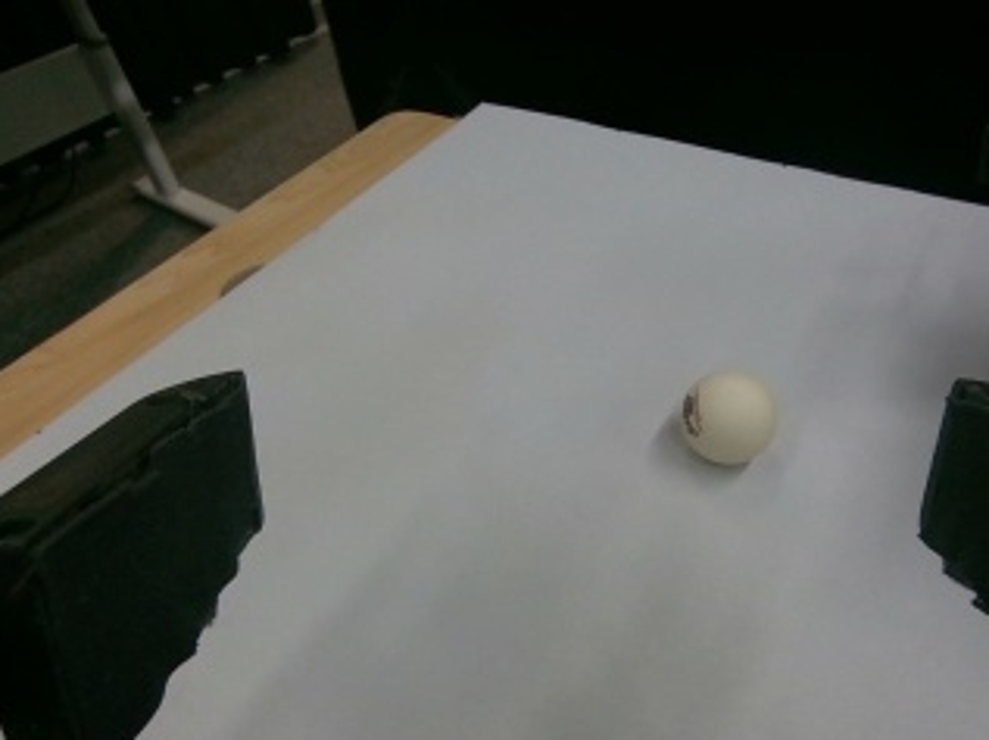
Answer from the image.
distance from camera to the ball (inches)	10.8
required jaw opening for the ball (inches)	1.5
